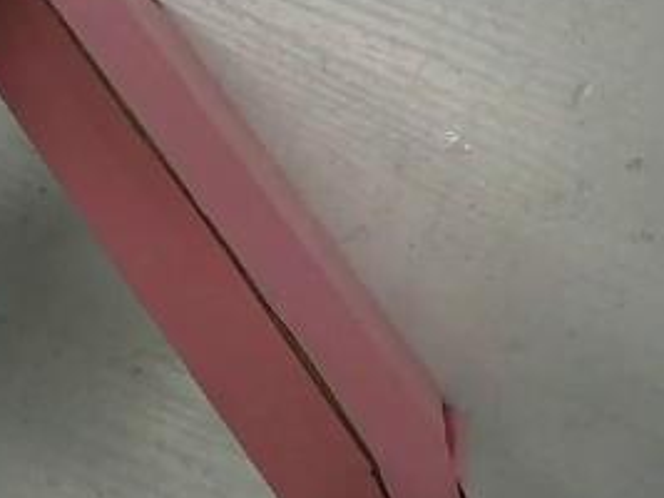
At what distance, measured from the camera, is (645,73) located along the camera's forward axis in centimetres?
22.7

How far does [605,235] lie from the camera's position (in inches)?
9.05

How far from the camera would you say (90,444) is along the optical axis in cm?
25.0

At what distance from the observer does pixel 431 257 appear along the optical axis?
0.775 feet

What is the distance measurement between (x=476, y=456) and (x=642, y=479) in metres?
0.040

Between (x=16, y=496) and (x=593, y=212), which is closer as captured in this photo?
(x=593, y=212)

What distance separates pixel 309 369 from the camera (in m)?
0.158

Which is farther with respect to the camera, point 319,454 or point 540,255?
point 540,255

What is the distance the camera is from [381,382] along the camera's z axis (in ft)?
0.532

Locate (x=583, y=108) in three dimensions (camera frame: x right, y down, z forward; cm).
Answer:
(6.1, -3.4, 23.0)

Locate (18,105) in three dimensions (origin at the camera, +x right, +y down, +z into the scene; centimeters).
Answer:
(-5.2, -2.4, 16.9)

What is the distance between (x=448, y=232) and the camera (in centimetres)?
23.5

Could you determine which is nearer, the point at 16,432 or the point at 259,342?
the point at 259,342

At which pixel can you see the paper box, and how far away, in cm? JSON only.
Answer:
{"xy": [200, 215], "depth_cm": 16.0}

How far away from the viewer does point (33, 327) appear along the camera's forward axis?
0.251 metres

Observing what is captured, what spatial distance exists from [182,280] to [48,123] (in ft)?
0.114

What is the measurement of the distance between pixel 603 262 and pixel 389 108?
0.208 feet

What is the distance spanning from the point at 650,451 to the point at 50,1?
165 millimetres
